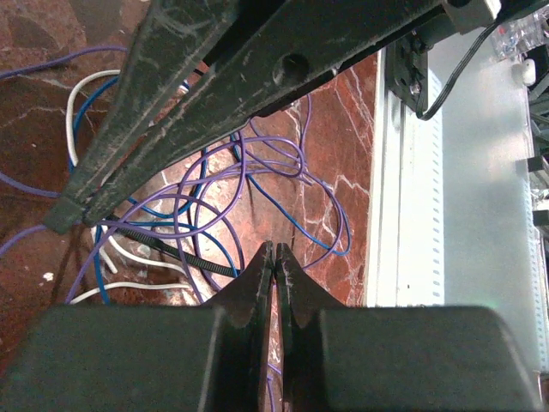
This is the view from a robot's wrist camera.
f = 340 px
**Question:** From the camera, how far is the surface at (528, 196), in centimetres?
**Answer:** 61.0cm

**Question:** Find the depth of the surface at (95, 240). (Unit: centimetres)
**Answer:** 14.2cm

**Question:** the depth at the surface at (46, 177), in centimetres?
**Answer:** 13.4cm

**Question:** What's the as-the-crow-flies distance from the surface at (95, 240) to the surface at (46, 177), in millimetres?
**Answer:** 32mm

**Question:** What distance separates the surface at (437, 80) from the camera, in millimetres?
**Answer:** 405mm

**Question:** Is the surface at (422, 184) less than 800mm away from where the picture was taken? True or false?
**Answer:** true

